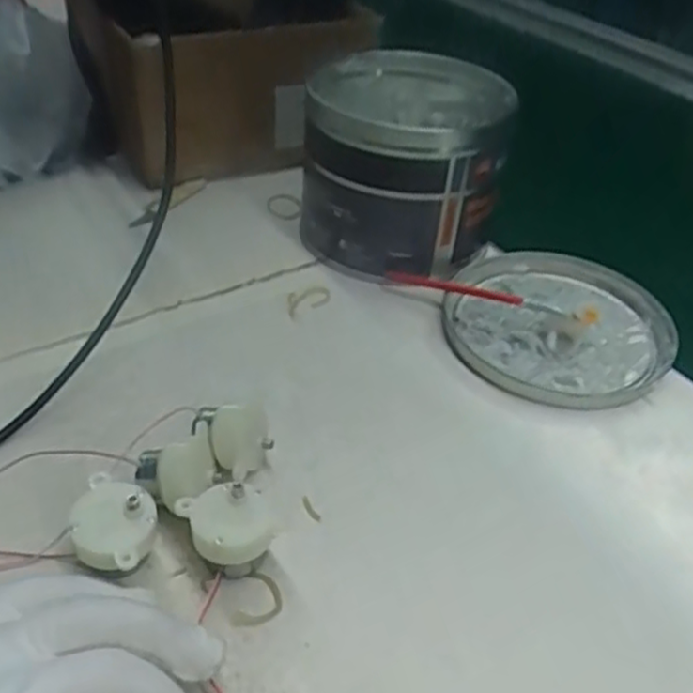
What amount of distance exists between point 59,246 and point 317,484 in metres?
0.283

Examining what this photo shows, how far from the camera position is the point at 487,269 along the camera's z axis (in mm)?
464

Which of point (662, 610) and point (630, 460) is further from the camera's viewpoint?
point (630, 460)

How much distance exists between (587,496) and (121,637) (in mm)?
210

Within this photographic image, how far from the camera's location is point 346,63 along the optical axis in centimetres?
47.3

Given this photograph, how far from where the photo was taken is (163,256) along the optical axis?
1.362ft

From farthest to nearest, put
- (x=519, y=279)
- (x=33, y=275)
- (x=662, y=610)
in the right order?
(x=33, y=275)
(x=519, y=279)
(x=662, y=610)

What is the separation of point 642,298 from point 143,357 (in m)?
0.298

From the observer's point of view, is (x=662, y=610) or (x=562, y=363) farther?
(x=562, y=363)

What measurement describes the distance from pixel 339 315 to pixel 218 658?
0.726 ft

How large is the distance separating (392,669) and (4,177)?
38.6cm

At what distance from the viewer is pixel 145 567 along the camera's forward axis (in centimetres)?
28.9

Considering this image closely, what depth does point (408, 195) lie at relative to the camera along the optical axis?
419 millimetres

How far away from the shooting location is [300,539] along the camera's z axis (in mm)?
303

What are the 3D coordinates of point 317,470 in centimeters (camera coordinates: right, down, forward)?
(-1.3, 5.7, 33.0)

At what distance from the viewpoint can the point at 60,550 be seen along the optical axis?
287 millimetres

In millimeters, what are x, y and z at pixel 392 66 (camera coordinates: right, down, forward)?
(31, -186, 481)

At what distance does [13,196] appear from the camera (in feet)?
1.547

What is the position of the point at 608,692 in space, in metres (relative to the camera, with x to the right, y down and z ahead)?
(0.096, 0.126, 0.264)

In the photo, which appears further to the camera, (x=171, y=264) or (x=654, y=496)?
(x=171, y=264)

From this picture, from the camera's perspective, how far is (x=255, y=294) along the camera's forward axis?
43.4cm

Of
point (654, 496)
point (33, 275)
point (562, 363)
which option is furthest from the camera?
point (33, 275)

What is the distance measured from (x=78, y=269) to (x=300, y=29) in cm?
25.0
